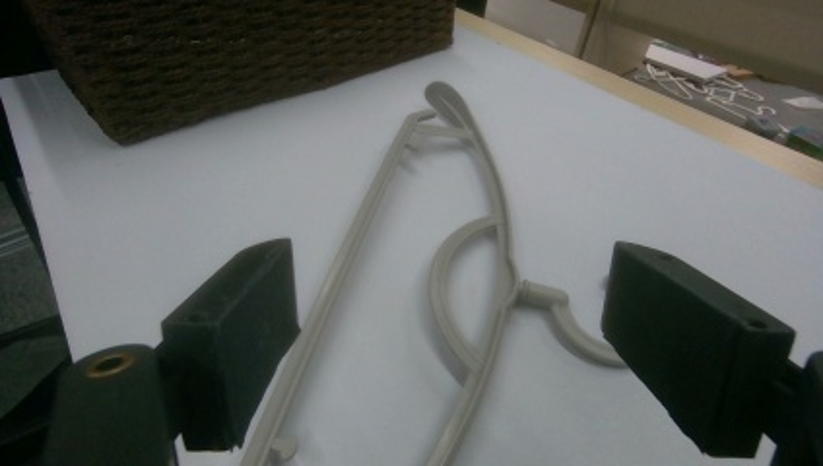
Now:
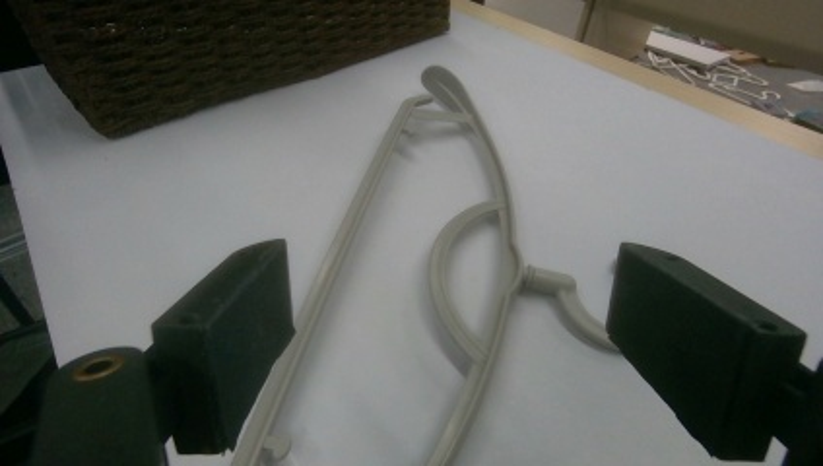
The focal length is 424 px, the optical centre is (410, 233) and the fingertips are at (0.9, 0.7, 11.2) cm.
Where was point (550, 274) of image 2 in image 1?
[544, 290]
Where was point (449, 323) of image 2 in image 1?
[447, 333]
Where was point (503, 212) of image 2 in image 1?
[501, 228]
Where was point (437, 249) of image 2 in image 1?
[437, 262]
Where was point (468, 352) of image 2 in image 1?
[465, 362]
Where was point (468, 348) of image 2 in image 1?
[465, 358]
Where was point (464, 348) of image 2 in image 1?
[462, 358]
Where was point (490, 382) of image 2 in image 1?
[486, 391]
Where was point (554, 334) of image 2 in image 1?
[547, 347]
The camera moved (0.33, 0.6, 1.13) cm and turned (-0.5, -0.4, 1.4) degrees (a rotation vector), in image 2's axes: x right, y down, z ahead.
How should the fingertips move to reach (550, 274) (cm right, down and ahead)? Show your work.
In image 1: (544, 290)
Lens distortion: small
With the camera's turn undone = (544, 290) rotated by (0.5, 0.4, -1.4) degrees = (548, 283)
Disparity in y = 283 - 274 = 9 px, too small to triangulate
Depth ~ 23.0 cm
Right of the camera = (x - centre x) * depth / focal length = (550 - 410) * 23.0 / 424 = 7.6 cm
Down from the camera = (y - centre y) * depth / focal length = (274 - 233) * 23.0 / 424 = 2.2 cm
From the fingertips = (right, down, depth) - fingertips = (7.6, 2.2, 23.0) - (0.9, 0.7, 11.2) = (6.7, 1.5, 11.8) cm
Between the fingers? no
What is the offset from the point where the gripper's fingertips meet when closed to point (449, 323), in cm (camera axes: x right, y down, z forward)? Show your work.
In image 1: (447, 333)
Lens distortion: small
With the camera's turn undone = (447, 333) rotated by (0.5, 0.4, -1.4) degrees = (452, 328)
Disparity in y = 328 - 323 = 5 px, too small to triangulate
Depth ~ 20.9 cm
Right of the camera = (x - centre x) * depth / focal length = (449 - 410) * 20.9 / 424 = 1.9 cm
Down from the camera = (y - centre y) * depth / focal length = (323 - 233) * 20.9 / 424 = 4.4 cm
From the fingertips = (right, down, depth) - fingertips = (1.9, 4.4, 20.9) - (0.9, 0.7, 11.2) = (1.0, 3.7, 9.7) cm
Between the fingers? no
